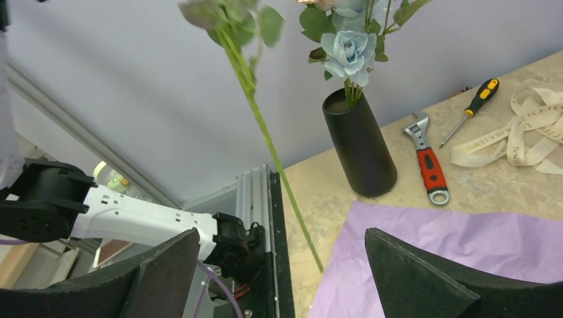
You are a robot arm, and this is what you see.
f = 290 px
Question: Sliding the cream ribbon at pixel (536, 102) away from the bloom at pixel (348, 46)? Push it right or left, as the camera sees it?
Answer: right

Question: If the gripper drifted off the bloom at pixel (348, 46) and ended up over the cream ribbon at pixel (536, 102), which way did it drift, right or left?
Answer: right

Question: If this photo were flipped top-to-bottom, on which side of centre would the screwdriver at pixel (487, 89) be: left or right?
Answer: right

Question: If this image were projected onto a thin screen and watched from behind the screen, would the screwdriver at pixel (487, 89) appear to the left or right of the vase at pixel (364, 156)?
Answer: left

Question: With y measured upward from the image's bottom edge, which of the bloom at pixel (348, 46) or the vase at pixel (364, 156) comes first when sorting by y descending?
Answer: the bloom

